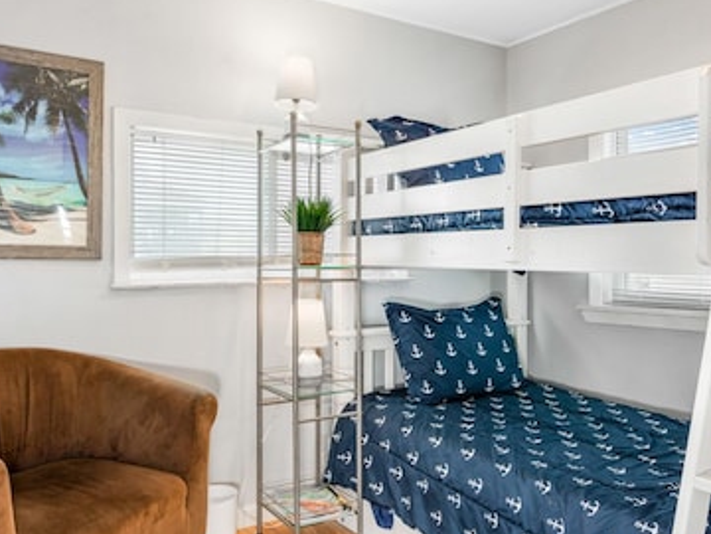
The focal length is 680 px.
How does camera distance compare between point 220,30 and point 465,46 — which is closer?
point 220,30

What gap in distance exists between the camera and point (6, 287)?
254cm

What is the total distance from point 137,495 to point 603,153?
8.39 ft

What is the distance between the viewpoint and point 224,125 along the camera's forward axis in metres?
2.98

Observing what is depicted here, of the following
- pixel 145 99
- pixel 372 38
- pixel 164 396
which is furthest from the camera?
pixel 372 38

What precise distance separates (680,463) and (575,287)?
1381 mm

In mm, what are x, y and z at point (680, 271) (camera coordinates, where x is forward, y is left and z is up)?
(1769, -860, -13)

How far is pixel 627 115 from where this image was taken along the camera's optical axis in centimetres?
189

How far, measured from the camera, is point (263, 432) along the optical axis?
3.04 meters

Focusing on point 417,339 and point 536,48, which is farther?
point 536,48

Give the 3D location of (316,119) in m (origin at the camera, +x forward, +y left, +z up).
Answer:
(3.24, 0.18, 0.69)

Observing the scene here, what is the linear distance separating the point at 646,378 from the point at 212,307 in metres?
1.97

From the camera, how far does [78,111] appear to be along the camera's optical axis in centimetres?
267

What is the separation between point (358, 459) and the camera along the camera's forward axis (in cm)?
276

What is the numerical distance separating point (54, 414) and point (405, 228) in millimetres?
1513

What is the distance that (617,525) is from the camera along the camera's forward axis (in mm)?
1752

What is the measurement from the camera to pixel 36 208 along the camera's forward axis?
2.59 metres

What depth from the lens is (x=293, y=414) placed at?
112 inches

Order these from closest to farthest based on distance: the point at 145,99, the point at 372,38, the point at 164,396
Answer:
the point at 164,396, the point at 145,99, the point at 372,38

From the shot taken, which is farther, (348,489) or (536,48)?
(536,48)

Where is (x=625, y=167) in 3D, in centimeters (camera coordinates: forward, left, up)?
(191, -77, 28)

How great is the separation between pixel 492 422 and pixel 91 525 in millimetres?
1468

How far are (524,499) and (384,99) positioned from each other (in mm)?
2111
